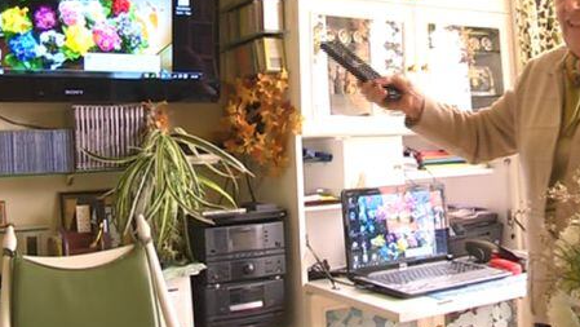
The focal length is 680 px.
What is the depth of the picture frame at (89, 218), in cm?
228.9
